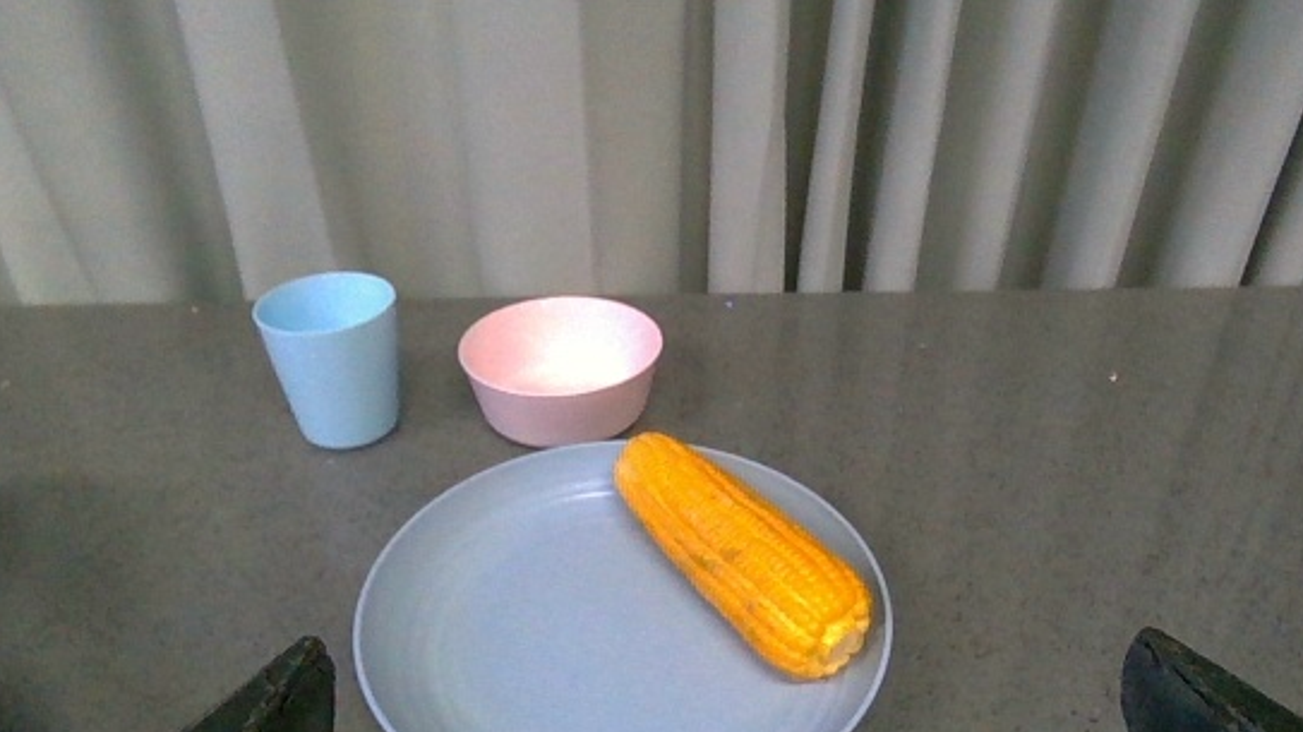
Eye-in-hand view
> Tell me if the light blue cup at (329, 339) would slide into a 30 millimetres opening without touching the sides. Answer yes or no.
No.
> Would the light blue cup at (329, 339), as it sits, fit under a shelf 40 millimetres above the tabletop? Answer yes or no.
No.
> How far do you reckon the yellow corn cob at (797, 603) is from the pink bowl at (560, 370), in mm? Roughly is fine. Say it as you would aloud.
Two hundred eighty-three millimetres.
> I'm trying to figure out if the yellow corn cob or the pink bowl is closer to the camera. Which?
The yellow corn cob.
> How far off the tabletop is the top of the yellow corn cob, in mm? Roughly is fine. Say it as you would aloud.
Fifty-one millimetres.
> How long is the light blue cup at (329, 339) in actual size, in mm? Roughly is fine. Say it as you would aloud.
One hundred four millimetres.
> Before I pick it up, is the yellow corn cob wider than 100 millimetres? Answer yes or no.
No.
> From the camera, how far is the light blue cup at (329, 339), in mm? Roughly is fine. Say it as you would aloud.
Five hundred six millimetres.
